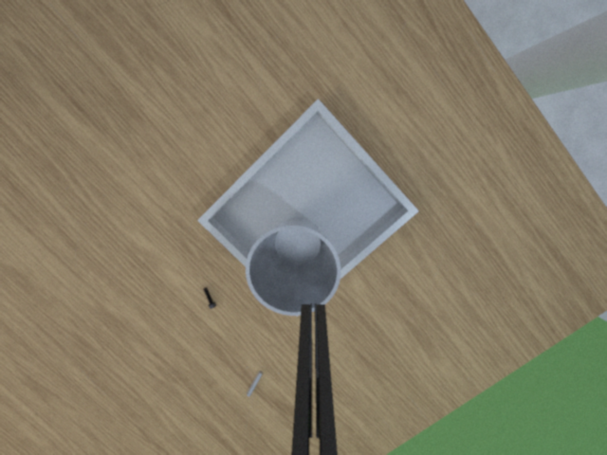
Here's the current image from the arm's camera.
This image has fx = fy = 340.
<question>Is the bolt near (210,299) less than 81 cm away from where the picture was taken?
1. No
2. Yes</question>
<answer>2.</answer>
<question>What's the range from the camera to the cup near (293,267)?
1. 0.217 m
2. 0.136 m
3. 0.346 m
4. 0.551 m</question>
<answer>3.</answer>
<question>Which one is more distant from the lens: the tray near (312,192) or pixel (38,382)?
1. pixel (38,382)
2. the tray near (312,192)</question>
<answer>1.</answer>
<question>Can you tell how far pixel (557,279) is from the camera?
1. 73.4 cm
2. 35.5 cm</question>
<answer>2.</answer>
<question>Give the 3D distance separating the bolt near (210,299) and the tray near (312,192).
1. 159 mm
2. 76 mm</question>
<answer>1.</answer>
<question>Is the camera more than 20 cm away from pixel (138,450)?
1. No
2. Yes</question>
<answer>2.</answer>
